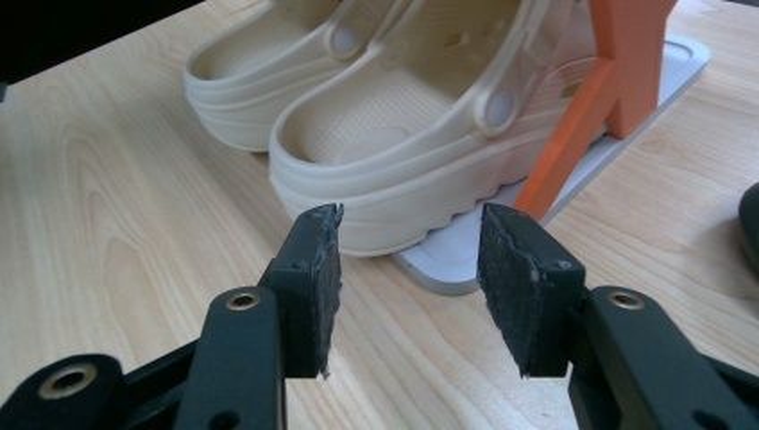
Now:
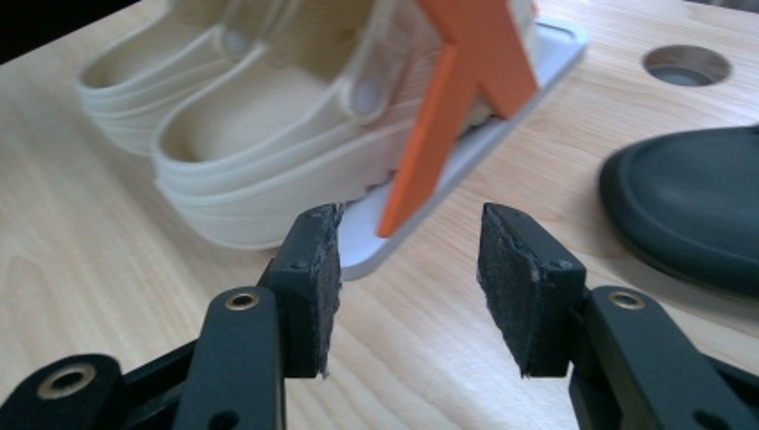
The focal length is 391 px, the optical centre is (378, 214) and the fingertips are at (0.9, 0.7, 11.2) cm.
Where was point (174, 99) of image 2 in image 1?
[276, 96]
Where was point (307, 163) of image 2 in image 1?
[430, 173]
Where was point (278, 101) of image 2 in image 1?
[387, 104]
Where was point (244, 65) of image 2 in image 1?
[358, 65]
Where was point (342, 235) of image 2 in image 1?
[446, 248]
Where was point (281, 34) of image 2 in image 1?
[398, 36]
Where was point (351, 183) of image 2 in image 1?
[464, 195]
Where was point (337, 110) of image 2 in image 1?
[468, 119]
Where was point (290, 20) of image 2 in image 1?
[409, 22]
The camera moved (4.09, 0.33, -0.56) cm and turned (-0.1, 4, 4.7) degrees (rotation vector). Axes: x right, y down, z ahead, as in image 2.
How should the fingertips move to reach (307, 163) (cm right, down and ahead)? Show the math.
In image 1: (430, 173)
Lens distortion: small
Without the rotation = (430, 173) rotated by (0.1, -4, -4.7) degrees = (399, 170)
Shift in x = 399 - 307 = 92 px
Pixels from centre = 399 - 378 = 21 px
Depth = (focal length · move right - pixels from centre · move ahead) / shift = (391 · 4.09 - 21 · (-0.56)) / 92 = (1599.19 - (-11.76)) / 92 = 1610.95 / 92 = 17.5 cm
Right of the camera = (x - centre x) · depth / focal length = (307 - 378) · 17.5 / 391 = -3.2 cm
Down from the camera = (y - centre y) · depth / focal length = (163 - 214) · 17.5 / 391 = -2.3 cm
From the fingertips = (right, down, depth) - fingertips = (-3.2, -2.3, 17.5) - (0.9, 0.7, 11.2) = (-4.1, -3.0, 6.3) cm
Would closing now pinch that exact spot? no
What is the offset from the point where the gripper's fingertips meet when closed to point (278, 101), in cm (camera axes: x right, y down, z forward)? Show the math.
In image 1: (387, 104)
Lens distortion: small
Without the rotation = (387, 104) rotated by (0.1, -4, -4.7) degrees = (351, 104)
Shift in x = 351 - 278 = 73 px
Pixels from centre = 351 - 378 = -27 px
Depth = (focal length · move right - pixels from centre · move ahead) / shift = (391 · 4.09 - (-27) · (-0.56)) / 73 = (1599.19 - 15.12) / 73 = 1584.07 / 73 = 21.7 cm
Right of the camera = (x - centre x) · depth / focal length = (278 - 378) · 21.7 / 391 = -5.5 cm
Down from the camera = (y - centre y) · depth / focal length = (101 - 214) · 21.7 / 391 = -6.3 cm
From the fingertips = (right, down, depth) - fingertips = (-5.5, -6.3, 21.7) - (0.9, 0.7, 11.2) = (-6.4, -7.0, 10.5) cm
Would closing now pinch that exact spot? no
